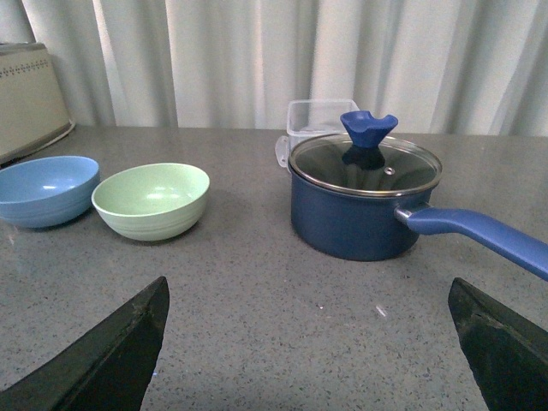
Query: How much do the fingers need to go left or right to get in line with the green bowl located at (151, 199)? I need it in inches.
Result: left: 6.8 inches
Query: I need the approach-axis distance from the fingertips to the green bowl located at (151, 199). I need it in inches.
Result: 12.9 inches
